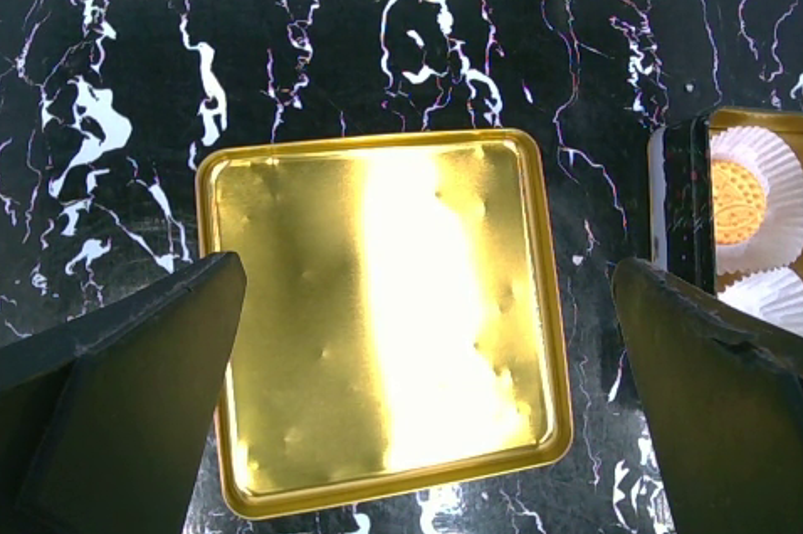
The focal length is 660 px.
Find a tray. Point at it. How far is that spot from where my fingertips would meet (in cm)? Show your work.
Where the fingertips would meet: at (429, 277), depth ≈ 14.9 cm
Tray: at (398, 361), depth ≈ 33.3 cm
Forward = object depth - fingertip depth = 33.3 - 14.9 = 18.4 cm
Right of the fingertips ≈ -1.8 cm
Down from the fingertips ≈ 6.7 cm
Straight-line distance = √(forward² + right² + down²) = √(18.4² + (-1.8)² + 6.7²) = 19.7 cm
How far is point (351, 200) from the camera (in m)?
0.335
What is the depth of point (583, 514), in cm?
34.8
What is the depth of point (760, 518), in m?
0.085
